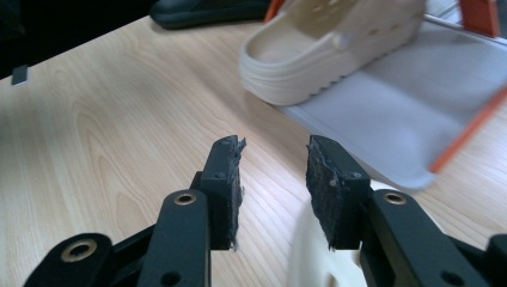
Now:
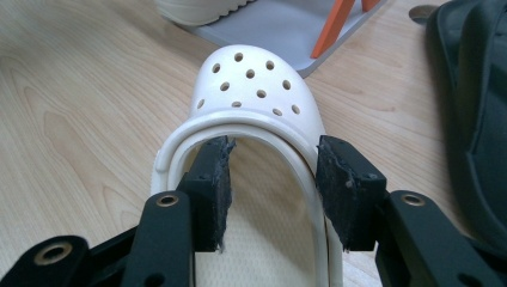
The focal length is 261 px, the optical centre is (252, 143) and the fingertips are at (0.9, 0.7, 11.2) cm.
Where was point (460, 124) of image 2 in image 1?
out of view
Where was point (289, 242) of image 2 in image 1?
out of view
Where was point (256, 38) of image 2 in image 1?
[350, 129]
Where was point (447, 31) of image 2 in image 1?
out of view
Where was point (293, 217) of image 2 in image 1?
out of view
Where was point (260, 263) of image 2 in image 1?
out of view
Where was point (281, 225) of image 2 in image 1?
out of view
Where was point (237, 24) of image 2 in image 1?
[329, 105]
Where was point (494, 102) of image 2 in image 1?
out of view
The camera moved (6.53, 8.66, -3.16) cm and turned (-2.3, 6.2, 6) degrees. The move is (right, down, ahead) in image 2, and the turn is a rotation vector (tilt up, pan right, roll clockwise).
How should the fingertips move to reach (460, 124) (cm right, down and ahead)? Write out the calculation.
Same point in image 1: out of view, so can't triangulate
Depth ≈ 19.0 cm
Right of the camera ≈ 15.3 cm
Down from the camera ≈ -1.3 cm
Offset = (right, down, depth) − fingertips = (15.3, -1.3, 19.0) − (0.9, 0.7, 11.2) = (14.4, -2.0, 7.8) cm
Would closing now pinch that exact spot? no
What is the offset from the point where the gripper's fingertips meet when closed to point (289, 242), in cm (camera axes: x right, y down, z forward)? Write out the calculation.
Same point in image 1: out of view, so can't triangulate
Depth ≈ 16.1 cm
Right of the camera = (x − centre x) × depth ÷ focal length = (289 − 252) × 16.1 ÷ 261 = 2.3 cm
Down from the camera = (y − centre y) × depth ÷ focal length = (242 − 143) × 16.1 ÷ 261 = 6.1 cm
Offset = (right, down, depth) − fingertips = (2.3, 6.1, 16.1) − (0.9, 0.7, 11.2) = (1.4, 5.4, 4.9) cm
Would closing now pinch that exact spot? no
